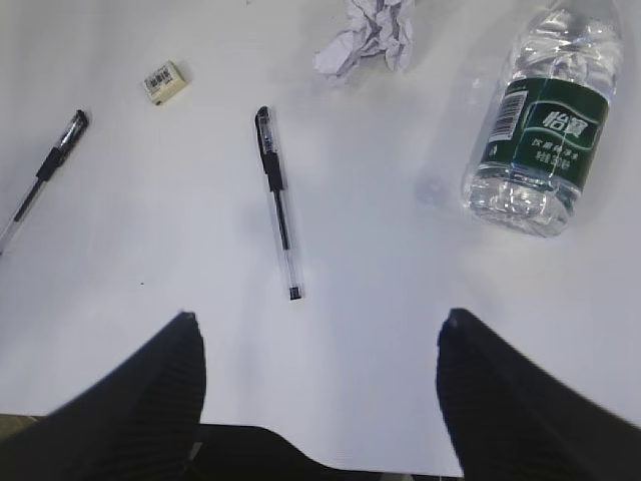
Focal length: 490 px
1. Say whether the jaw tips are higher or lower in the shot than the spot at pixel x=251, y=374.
higher
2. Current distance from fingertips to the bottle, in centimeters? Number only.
21.6
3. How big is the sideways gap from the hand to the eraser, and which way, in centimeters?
left by 11.9
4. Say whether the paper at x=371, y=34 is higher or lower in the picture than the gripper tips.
higher
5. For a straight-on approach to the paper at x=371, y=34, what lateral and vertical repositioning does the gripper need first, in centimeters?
right by 4.1, up by 5.0
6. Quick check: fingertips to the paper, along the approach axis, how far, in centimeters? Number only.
25.9
